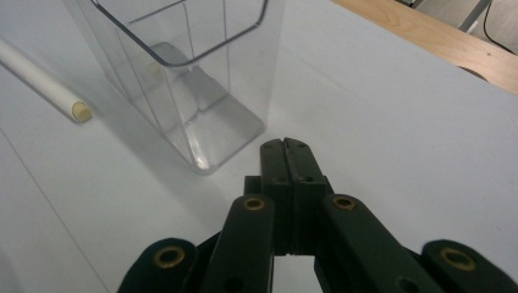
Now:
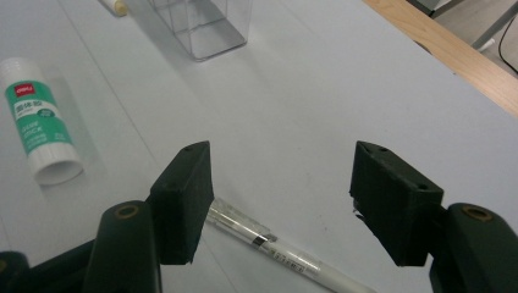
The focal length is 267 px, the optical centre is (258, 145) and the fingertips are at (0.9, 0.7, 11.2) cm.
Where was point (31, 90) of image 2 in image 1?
out of view
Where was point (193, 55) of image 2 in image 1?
[197, 165]
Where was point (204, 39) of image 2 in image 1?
[209, 135]
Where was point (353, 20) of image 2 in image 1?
[388, 58]
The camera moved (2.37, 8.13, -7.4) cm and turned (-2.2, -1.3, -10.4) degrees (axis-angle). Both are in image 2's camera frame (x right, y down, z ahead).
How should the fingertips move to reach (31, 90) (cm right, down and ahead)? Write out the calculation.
In image 1: out of view, so can't triangulate
Depth by eye ≈ 17.5 cm
Right of the camera ≈ -15.1 cm
Down from the camera ≈ -3.7 cm
Offset = (right, down, depth) - fingertips = (-15.1, -3.7, 17.5) - (0.9, 0.7, 11.2) = (-16.0, -4.4, 6.3) cm
Between the fingers? no
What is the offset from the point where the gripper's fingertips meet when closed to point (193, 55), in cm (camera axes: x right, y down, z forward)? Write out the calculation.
In image 1: (197, 165)
Lens distortion: small
With the camera's turn undone = (197, 165) rotated by (2.2, 1.3, 10.4) degrees = (202, 144)
Parallax in y = 144 - 55 = 89 px
Pixels from centre = 144 - 145 = -1 px
Depth = (focal length * move down - pixels from centre * move ahead) / parallax = (267 * 8.13 - (-1) * (-7.4)) / 89 = (2170.71 - 7.4) / 89 = 2163.31 / 89 = 24.3 cm
Right of the camera = (x - centre x) * depth / focal length = (193 - 258) * 24.3 / 267 = -5.9 cm
Down from the camera = (y - centre y) * depth / focal length = (55 - 145) * 24.3 / 267 = -8.2 cm
Offset = (right, down, depth) - fingertips = (-5.9, -8.2, 24.3) - (0.9, 0.7, 11.2) = (-6.8, -8.9, 13.1) cm
Between the fingers? no
